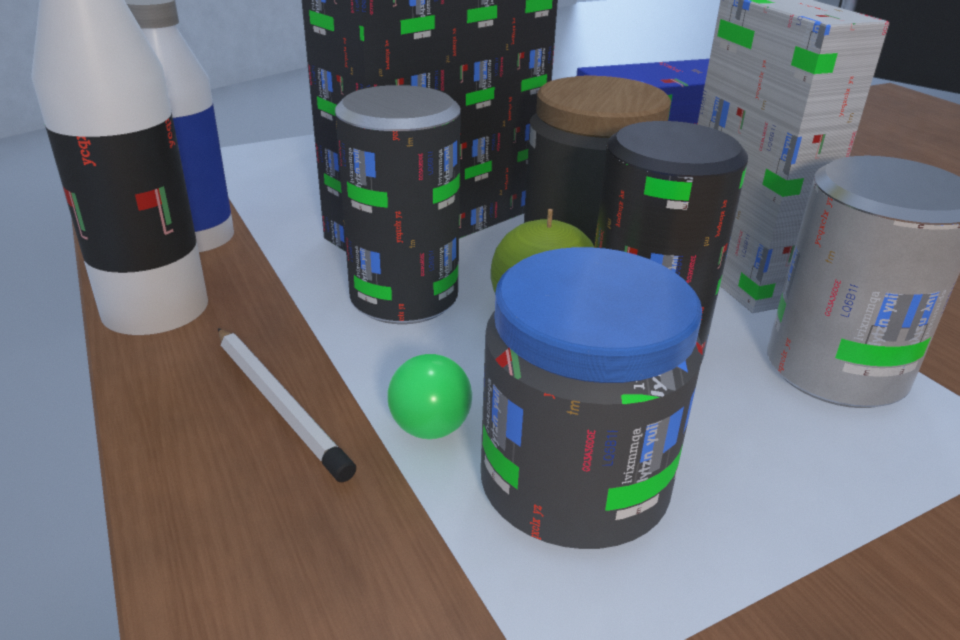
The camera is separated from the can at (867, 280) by 353 mm.
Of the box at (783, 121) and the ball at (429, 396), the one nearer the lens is the ball.
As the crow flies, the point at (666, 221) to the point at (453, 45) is 194 mm.
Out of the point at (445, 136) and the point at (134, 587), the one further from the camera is the point at (445, 136).
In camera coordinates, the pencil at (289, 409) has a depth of 365 mm.
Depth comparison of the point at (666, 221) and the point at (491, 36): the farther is the point at (491, 36).
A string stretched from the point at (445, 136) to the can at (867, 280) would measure 214 mm.
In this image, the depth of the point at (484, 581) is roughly 297 mm.
